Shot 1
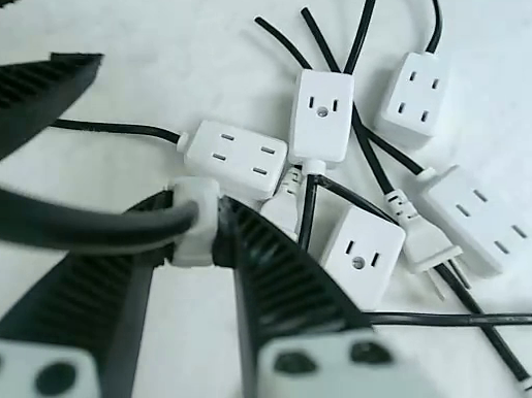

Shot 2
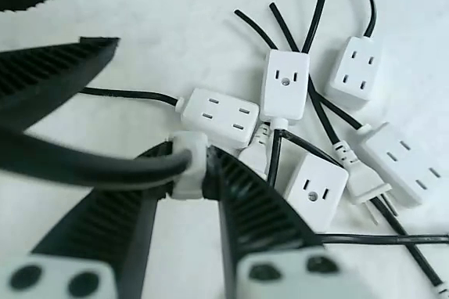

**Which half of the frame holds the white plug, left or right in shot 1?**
right

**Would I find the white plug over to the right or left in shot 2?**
right

